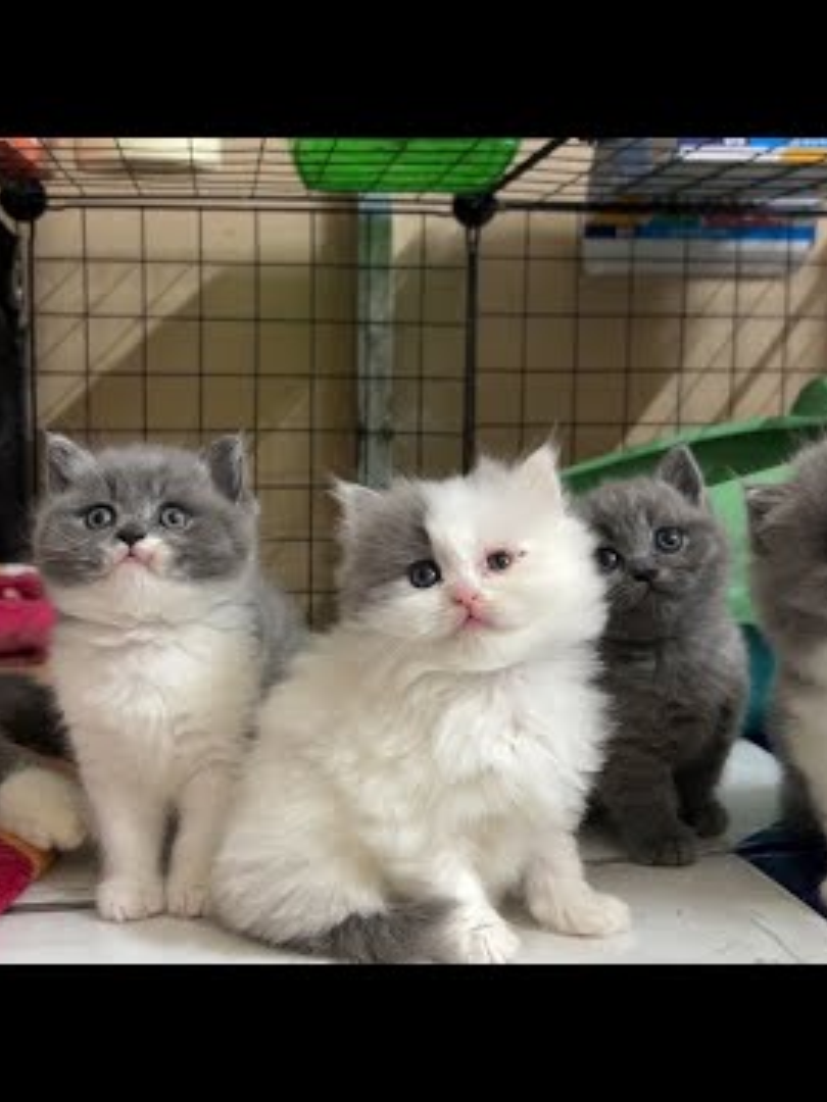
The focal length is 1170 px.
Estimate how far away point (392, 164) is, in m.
0.736
